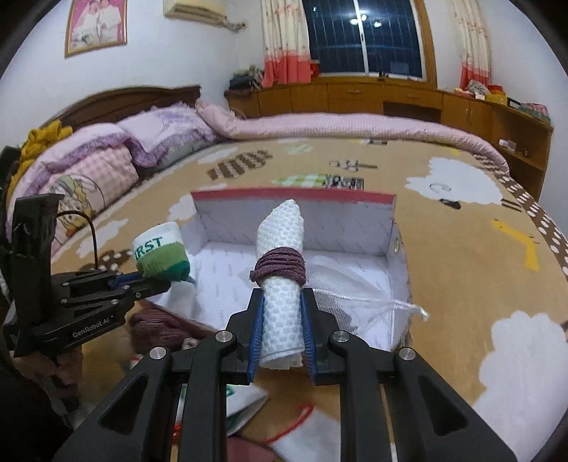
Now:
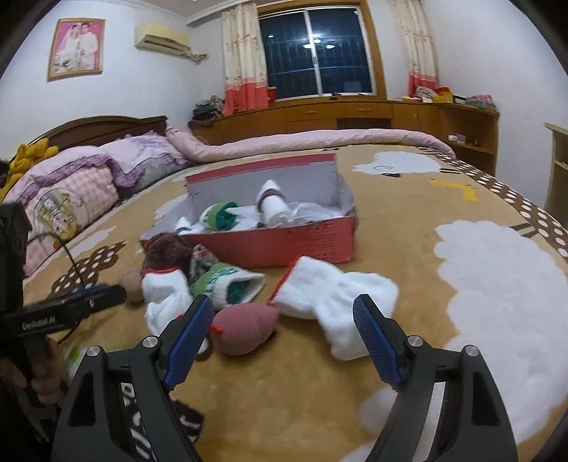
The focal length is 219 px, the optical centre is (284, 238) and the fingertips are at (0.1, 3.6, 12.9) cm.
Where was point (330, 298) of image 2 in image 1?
out of view
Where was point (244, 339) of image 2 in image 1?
out of view
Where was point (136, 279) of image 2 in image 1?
[126, 351]
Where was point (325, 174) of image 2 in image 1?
[377, 219]
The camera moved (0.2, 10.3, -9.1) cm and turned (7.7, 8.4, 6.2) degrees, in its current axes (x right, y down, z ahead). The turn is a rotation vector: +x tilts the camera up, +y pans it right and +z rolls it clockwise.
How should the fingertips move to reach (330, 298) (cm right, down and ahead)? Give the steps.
Match in image 1: out of view, so can't triangulate
Estimated depth ≈ 14.2 cm
Right of the camera ≈ 3.1 cm
Down from the camera ≈ 4.0 cm
From the fingertips = (right, down, depth) − fingertips = (3.1, 4.0, 14.2) − (0.1, 3.6, 12.9) = (3.0, 0.4, 1.3) cm
Between the fingers? maybe
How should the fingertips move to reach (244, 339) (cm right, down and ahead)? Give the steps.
Match in image 1: out of view, so can't triangulate
Estimated depth ≈ 13.7 cm
Right of the camera ≈ -2.7 cm
Down from the camera ≈ 6.9 cm
From the fingertips = (right, down, depth) − fingertips = (-2.7, 6.9, 13.7) − (0.1, 3.6, 12.9) = (-2.8, 3.3, 0.8) cm
Between the fingers? no
